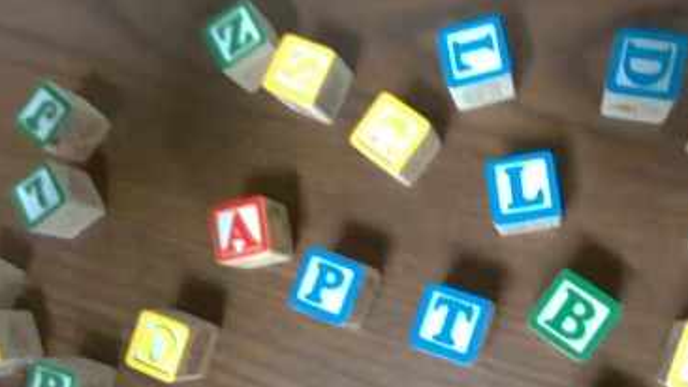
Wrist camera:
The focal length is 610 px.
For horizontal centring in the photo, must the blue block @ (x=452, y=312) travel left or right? Left
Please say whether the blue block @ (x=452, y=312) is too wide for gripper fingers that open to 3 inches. No
